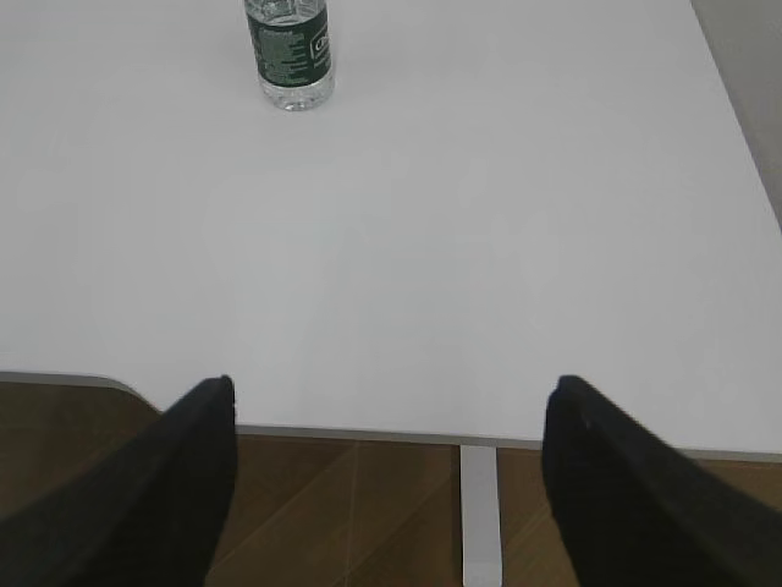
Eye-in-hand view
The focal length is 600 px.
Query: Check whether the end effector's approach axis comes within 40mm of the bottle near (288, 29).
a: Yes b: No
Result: b: No
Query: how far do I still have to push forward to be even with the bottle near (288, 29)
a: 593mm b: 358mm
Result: b: 358mm
